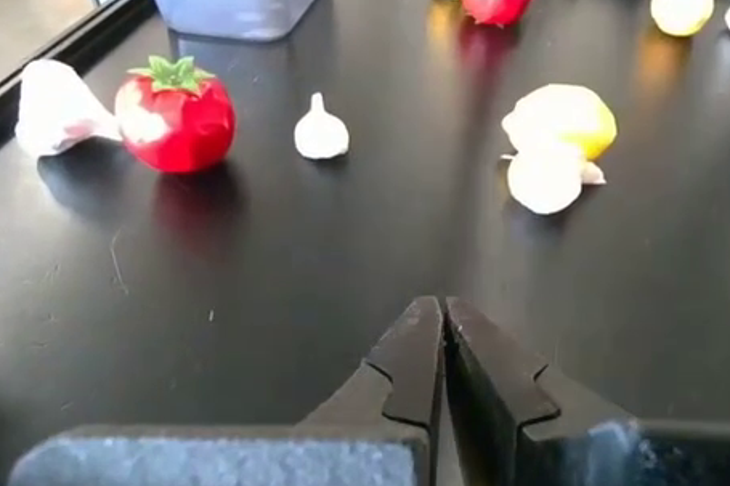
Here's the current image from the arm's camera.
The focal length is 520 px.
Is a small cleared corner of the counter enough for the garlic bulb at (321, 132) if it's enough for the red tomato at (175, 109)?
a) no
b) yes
b)
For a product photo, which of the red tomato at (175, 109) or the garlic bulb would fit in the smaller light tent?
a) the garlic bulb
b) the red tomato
a)
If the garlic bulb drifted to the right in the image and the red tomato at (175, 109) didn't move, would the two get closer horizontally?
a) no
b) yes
a)
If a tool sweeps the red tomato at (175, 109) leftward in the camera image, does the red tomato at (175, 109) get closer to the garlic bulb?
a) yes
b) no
b)
